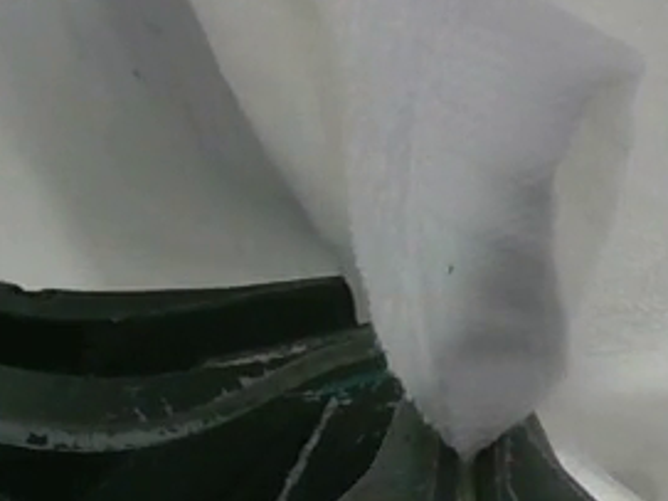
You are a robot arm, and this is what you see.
Q1. How much distance separates the camera from pixel (659, 334)?
A1. 20.8 cm

Q2. Depth reading at pixel (109, 87)?
A2. 24.7 cm

Q3. Checking: how far is pixel (504, 487) from my camera right now?
A3. 9.9 cm

Q4. Does pixel (168, 40) or pixel (612, 72) sit farther from the camera?
A4. Pixel (168, 40)

Q5. Range to pixel (237, 428)?
A5. 17.7 cm

Q6. I want to know how far pixel (624, 141) is from the camera.
A6. 19.1 cm

